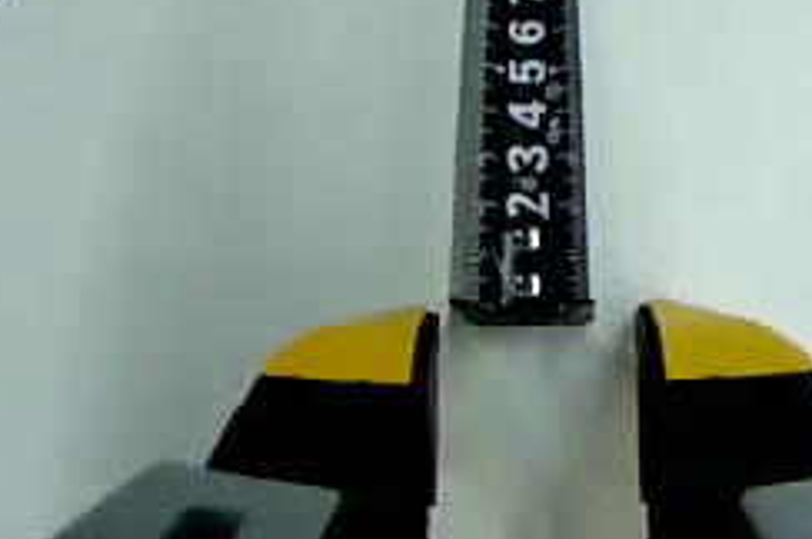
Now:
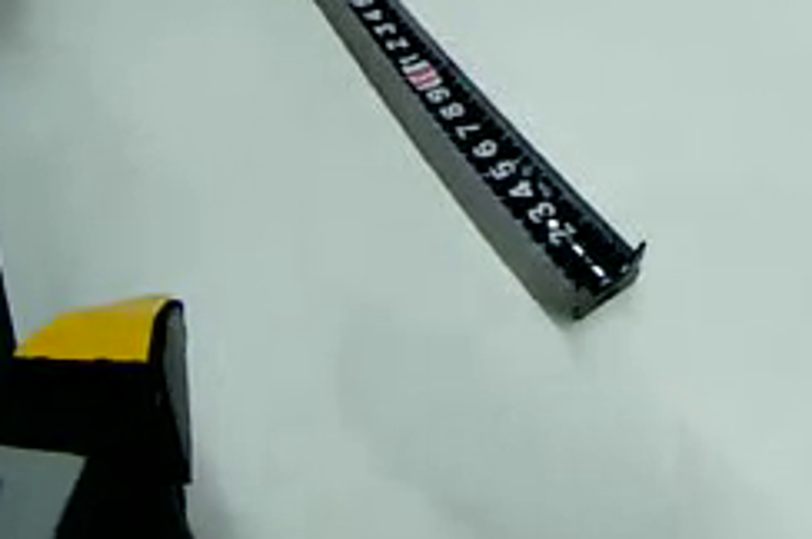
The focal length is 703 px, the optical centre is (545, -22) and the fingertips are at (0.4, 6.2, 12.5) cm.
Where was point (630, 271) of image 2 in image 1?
[575, 315]
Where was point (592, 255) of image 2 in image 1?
[540, 260]
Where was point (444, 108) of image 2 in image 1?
out of view
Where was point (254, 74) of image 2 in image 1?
out of view
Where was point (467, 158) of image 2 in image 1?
[491, 33]
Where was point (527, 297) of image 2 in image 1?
[444, 253]
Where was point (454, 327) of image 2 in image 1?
[339, 234]
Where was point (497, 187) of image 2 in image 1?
[497, 93]
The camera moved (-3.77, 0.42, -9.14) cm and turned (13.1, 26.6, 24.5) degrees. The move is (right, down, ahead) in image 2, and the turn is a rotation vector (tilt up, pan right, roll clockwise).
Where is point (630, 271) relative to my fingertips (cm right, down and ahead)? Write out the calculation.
In image 1: (575, 315)
Lens distortion: large, but it has little effect on this depth
Corrected for the turn = (575, 315) rotated by (-13.1, -26.6, -24.5) degrees = (432, 582)
Shift in y = 582 - 271 = 311 px
Pixels from centre = 582 - (-22) = 604 px
Depth = (focal length * move down - pixels from centre * move ahead) / shift = (703 * 0.42 - 604 * (-9.14)) / 311 = (295.26 - (-5520.56)) / 311 = 5815.82 / 311 = 18.7 cm
Right of the camera: about 2.4 cm
Down from the camera: about 8.3 cm
From the fingertips = (right, down, depth) - fingertips = (2.4, 8.3, 18.7) - (0.4, 6.2, 12.5) = (2.0, 2.1, 6.2) cm
Between the fingers? no
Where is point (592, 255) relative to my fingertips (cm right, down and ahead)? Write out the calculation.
In image 1: (540, 260)
Lens distortion: small
Corrected for the turn = (540, 260) rotated by (-13.1, -26.6, -24.5) degrees = (366, 548)
Shift in y = 548 - 255 = 293 px
Pixels from centre = 548 - (-22) = 570 px
Depth = (focal length * move down - pixels from centre * move ahead) / shift = (703 * 0.42 - 570 * (-9.14)) / 293 = (295.26 - (-5209.8)) / 293 = 5505.06 / 293 = 18.8 cm
Right of the camera: about 1.3 cm
Down from the camera: about 7.9 cm
From the fingertips = (right, down, depth) - fingertips = (1.3, 7.9, 18.8) - (0.4, 6.2, 12.5) = (0.9, 1.7, 6.3) cm
Between the fingers? no
